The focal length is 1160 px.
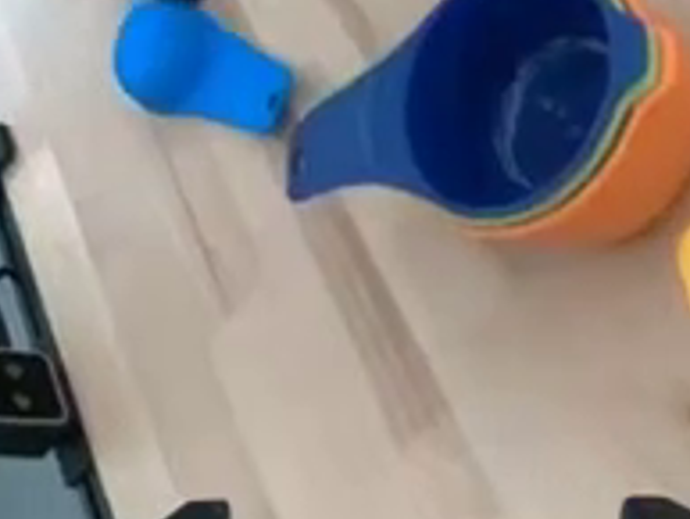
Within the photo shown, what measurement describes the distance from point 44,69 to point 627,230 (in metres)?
0.38

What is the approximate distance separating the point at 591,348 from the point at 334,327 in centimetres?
11.4

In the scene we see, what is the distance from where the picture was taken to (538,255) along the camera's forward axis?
15.36 inches

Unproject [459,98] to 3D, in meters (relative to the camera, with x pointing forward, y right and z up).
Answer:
(0.367, 0.035, 0.049)

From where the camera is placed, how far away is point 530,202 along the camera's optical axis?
0.31m

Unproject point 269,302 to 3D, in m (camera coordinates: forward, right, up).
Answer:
(0.475, -0.031, -0.018)

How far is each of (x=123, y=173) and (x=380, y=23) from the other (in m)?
0.17

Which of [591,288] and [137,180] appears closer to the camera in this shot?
[591,288]

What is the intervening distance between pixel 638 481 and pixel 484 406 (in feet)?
0.21

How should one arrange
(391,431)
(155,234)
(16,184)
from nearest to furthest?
(391,431)
(155,234)
(16,184)

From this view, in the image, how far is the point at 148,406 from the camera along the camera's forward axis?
0.52 meters

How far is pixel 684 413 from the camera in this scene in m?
0.34

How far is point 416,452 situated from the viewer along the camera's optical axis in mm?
410

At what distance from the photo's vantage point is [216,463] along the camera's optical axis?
482 millimetres

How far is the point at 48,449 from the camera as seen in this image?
0.55 m

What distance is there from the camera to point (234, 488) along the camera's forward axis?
471mm

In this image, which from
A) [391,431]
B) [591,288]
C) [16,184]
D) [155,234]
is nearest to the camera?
[591,288]

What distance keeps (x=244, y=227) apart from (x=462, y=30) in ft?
0.55

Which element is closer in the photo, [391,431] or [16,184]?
[391,431]

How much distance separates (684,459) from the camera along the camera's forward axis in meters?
0.34

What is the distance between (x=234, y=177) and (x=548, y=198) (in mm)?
220

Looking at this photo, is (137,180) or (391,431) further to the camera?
(137,180)

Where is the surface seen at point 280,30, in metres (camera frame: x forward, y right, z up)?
(0.496, -0.028, 0.096)
